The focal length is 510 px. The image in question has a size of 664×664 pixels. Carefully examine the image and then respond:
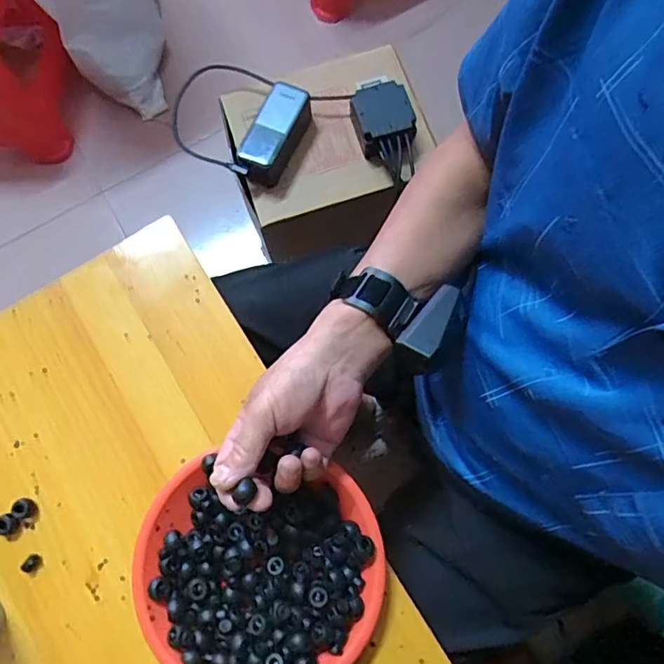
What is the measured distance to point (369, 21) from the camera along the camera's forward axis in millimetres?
1113

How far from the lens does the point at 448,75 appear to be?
119.3 cm

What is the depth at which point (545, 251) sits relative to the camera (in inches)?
11.70

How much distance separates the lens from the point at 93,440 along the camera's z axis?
45.8cm

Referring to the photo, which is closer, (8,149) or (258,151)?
(258,151)

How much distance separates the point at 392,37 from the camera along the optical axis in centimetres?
111.5

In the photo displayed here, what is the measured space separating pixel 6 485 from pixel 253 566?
0.23 metres

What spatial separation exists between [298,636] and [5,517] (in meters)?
0.27

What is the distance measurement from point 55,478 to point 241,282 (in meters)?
0.24

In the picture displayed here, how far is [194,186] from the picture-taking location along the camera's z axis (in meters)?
1.04

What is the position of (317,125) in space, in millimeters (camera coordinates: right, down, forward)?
(-20, -290, 715)

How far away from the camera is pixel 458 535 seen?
46.6 centimetres

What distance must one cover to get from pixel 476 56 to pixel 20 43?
104.4 cm

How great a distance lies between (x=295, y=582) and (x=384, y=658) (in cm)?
9.8

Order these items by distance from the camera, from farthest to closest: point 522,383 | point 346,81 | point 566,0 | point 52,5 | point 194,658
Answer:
point 52,5 > point 346,81 > point 194,658 > point 522,383 > point 566,0

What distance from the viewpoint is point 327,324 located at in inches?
14.87

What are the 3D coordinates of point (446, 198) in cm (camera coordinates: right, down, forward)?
(9.1, -10.6, 40.3)

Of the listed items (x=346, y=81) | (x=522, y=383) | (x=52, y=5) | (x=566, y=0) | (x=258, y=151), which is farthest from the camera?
(x=52, y=5)

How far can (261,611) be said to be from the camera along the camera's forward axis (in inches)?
15.86

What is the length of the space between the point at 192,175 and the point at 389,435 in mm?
646

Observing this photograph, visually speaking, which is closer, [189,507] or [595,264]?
[595,264]

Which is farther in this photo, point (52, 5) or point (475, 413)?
point (52, 5)

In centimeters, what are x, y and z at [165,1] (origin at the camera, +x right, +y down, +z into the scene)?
(-37.1, -73.6, 113.1)
